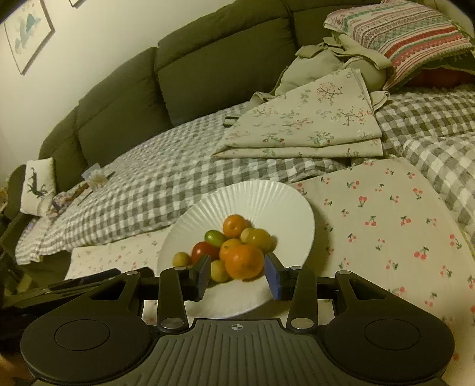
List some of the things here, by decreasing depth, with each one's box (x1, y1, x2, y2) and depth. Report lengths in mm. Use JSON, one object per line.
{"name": "green sofa", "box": [0, 0, 380, 286], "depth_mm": 683}
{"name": "checkered blanket", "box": [16, 105, 346, 263], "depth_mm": 441}
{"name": "folded floral cloth", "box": [214, 69, 382, 158], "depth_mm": 363}
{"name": "green fruit", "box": [204, 230, 226, 248], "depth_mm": 294}
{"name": "orange fruit", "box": [223, 214, 250, 238], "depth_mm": 294}
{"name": "white plate", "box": [157, 180, 315, 320], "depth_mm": 292}
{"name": "yellow fruit", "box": [240, 227, 253, 243], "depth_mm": 278}
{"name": "red tomato", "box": [191, 241, 219, 265], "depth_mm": 270}
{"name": "green fruit", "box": [172, 252, 191, 267], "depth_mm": 270}
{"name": "orange fruit", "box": [219, 238, 243, 261], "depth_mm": 268}
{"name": "green fruit", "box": [246, 229, 275, 254], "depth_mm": 254}
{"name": "yellow fruit", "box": [211, 260, 229, 283], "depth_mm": 247}
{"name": "orange fruit", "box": [224, 244, 264, 280], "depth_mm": 223}
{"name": "cherry print tablecloth", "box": [68, 158, 475, 386], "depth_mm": 218}

